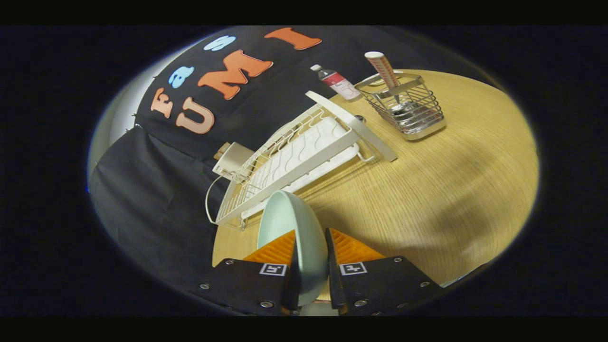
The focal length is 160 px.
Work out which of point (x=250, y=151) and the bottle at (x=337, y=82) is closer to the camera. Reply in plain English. From the camera's viewpoint, the closer of point (x=250, y=151) and the bottle at (x=337, y=82) is the bottle at (x=337, y=82).
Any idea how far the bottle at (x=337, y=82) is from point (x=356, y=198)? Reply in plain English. Point (x=356, y=198) lies at a distance from the bottle at (x=337, y=82) of about 37.7 cm.
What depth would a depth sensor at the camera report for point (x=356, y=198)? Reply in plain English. Looking through the camera, point (x=356, y=198) is about 20.0 cm away.
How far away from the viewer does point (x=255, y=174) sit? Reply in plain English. The picture puts point (x=255, y=174) at a depth of 55.4 cm.
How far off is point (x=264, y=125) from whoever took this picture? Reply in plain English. The estimated depth of point (x=264, y=125) from the camera is 75.2 cm.
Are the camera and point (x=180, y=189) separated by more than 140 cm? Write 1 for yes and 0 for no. 0
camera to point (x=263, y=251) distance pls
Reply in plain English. The camera sees point (x=263, y=251) at a depth of 9.5 cm.
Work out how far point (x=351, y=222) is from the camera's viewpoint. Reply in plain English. The distance between the camera and point (x=351, y=222) comes out to 18.5 cm.
